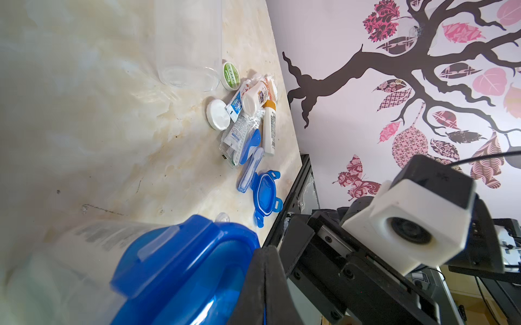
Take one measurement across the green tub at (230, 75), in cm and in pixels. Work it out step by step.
Physical span ≈ 5.1 cm
Edges: (228, 90), (233, 63)
Span in pixels = √((233 − 228)² + (90 − 63)²) = 27 px
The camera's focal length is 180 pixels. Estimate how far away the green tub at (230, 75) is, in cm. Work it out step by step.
Depth = focal length × physical span / span in pixels = 180 × 5.1 / 27 = 34.0 cm
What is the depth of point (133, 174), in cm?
18.1
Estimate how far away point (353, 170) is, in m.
0.683
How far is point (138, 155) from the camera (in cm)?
18.7
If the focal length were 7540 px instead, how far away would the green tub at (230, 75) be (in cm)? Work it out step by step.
Depth = focal length × physical span / span in pixels = 7540 × 5.1 / 27 = 1424.2 cm
